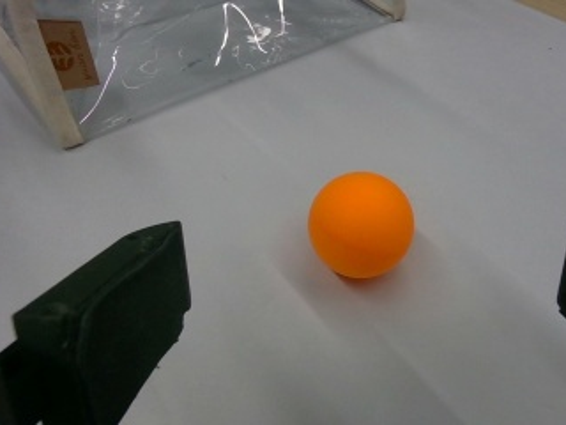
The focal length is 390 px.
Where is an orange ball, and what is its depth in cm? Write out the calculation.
Pixel: (361, 218)
Edge pixels: (308, 224), (413, 224)
Span in pixels = 413 - 308 = 105 px
Actual span: about 3.8 cm
Depth = focal length * actual span / span in pixels = 390 * 3.8 / 105 = 14.1 cm
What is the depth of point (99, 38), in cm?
26.8
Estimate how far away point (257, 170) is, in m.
0.193
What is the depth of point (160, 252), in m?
0.072
